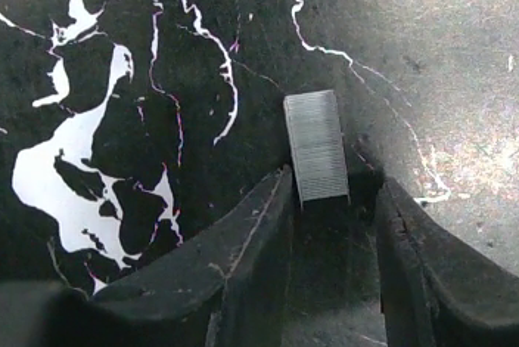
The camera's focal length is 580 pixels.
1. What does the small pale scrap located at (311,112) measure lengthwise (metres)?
Roughly 0.03m.
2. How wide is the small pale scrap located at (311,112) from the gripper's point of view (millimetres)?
14mm, roughly.
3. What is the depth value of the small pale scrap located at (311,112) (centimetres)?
15cm or so.
